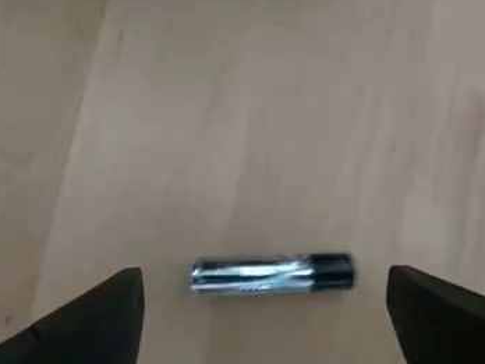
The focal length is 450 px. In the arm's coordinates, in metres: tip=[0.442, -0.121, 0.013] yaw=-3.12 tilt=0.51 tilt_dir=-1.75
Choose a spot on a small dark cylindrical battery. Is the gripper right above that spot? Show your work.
Small dark cylindrical battery: at (303, 272)
Where the gripper would land: (254, 280)
Error right in the picture ≈ 0.013 m
Error up in the picture ≈ 0.002 m
Picture right, in the arm's axes = (cos(yaw), sin(yaw)) = (cos(-3.12), sin(-3.12)) = (-1.000, -0.022)
Picture up, in the arm's axes = (-sin(yaw), cos(yaw)) = (0.022, -1.000)
Move = error right × picture right + error up × picture up = 0.013 × (-1.000, -0.022) + 0.002 × (0.022, -1.000) = (-0.013, -0.002) m
New position = tip + move = (0.442, -0.121) + (-0.013, -0.002) = (0.429, -0.123) m
Distance to move = √((-0.013)² + (-0.002)²) = 0.013 m
Lined up (within 0.02 m)? 0.013 < 0.02, so yes
